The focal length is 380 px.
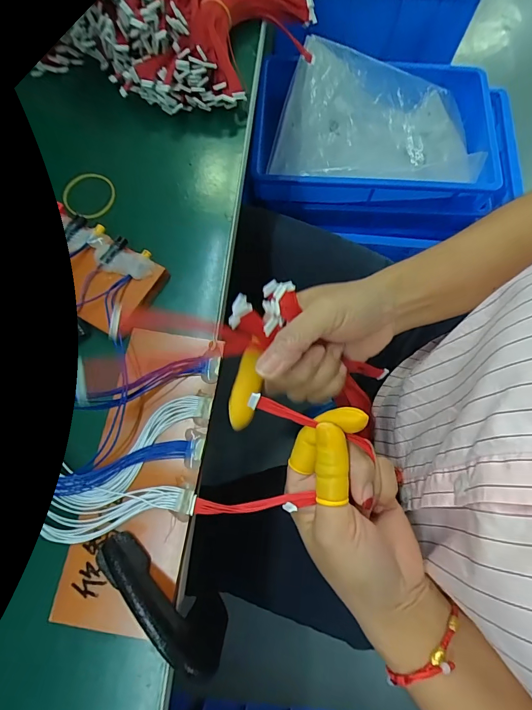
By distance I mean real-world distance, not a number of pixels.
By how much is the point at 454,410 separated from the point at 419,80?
2.450ft

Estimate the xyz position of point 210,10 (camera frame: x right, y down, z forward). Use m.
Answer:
(-0.055, -0.344, 0.376)

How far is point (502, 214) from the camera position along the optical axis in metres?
0.332

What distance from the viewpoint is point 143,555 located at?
242 mm

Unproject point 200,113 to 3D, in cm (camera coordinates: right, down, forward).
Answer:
(-6.6, -24.3, 37.7)

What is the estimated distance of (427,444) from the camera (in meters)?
0.286

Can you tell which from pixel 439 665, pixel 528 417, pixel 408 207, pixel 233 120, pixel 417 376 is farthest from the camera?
pixel 408 207

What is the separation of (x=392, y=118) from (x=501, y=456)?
0.744 metres

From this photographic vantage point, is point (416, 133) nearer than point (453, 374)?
No

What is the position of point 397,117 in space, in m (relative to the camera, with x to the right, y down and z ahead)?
(0.255, -0.459, 0.725)

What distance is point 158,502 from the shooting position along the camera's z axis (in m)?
0.251

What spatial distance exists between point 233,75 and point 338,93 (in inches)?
16.44

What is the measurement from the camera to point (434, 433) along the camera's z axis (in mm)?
278

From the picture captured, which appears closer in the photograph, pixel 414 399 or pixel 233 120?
pixel 414 399

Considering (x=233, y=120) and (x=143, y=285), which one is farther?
(x=233, y=120)

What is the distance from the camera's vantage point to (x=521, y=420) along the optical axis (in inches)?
7.46

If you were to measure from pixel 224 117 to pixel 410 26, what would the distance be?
0.897 m

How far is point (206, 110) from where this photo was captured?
0.375 m

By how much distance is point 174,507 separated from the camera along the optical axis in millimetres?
250

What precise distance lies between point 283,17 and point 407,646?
0.608m

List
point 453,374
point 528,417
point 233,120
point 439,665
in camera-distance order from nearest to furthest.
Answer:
point 528,417
point 439,665
point 453,374
point 233,120

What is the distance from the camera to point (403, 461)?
1.052ft

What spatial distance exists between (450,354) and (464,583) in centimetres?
15.1
